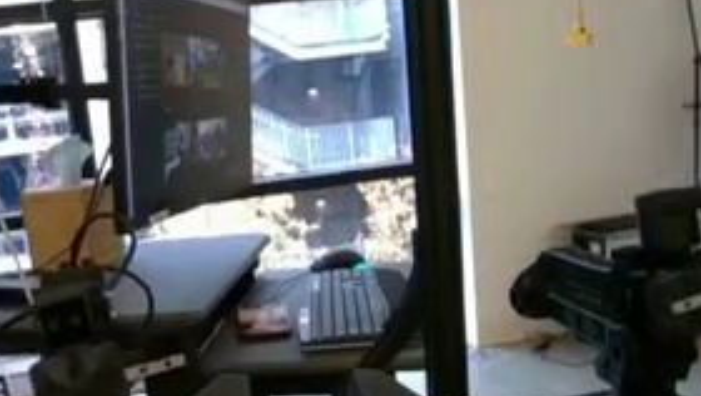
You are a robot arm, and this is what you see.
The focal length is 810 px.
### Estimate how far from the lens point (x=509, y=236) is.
3.32m

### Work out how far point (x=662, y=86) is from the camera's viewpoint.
3.40m

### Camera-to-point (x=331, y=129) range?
3.07m

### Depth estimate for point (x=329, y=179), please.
3.02m

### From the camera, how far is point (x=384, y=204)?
3.09m

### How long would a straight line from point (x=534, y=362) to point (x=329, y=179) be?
1.22m

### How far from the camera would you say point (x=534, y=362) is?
3.48m

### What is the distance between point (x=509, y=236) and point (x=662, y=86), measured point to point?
0.82m

